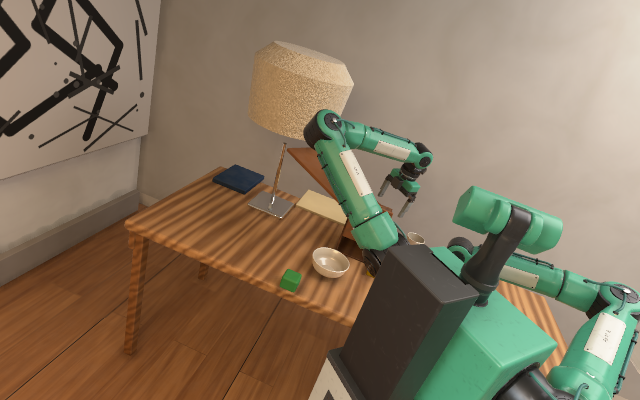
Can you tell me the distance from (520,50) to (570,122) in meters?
0.441

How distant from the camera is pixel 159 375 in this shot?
5.511ft

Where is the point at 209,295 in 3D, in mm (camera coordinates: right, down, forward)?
(-646, 558, 2186)

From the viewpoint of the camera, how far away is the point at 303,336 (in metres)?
2.126

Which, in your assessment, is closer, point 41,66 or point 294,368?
point 41,66

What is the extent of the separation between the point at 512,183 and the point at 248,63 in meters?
1.633

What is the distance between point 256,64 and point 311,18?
80.9cm

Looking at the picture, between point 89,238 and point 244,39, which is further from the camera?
point 89,238

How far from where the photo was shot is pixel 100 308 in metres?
1.892

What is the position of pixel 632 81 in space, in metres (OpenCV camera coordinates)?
(1.452, -0.551, 1.739)

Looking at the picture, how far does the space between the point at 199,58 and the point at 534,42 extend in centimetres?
180.8

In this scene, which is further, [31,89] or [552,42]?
[552,42]

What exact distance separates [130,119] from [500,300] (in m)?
2.186

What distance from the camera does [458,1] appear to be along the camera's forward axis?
1.801 m

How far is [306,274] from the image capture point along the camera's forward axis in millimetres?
1417

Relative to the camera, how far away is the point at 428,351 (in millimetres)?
661

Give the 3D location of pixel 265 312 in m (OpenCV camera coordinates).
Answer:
(-0.321, 0.662, 2.200)

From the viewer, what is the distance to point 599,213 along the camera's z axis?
1.983 m

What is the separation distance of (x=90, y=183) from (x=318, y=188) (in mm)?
1386

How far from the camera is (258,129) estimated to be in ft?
7.590

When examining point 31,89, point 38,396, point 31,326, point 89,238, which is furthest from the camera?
point 89,238

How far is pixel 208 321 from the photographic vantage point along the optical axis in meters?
2.021

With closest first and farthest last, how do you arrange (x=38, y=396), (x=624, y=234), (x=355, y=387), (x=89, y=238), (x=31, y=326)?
1. (x=355, y=387)
2. (x=38, y=396)
3. (x=31, y=326)
4. (x=624, y=234)
5. (x=89, y=238)
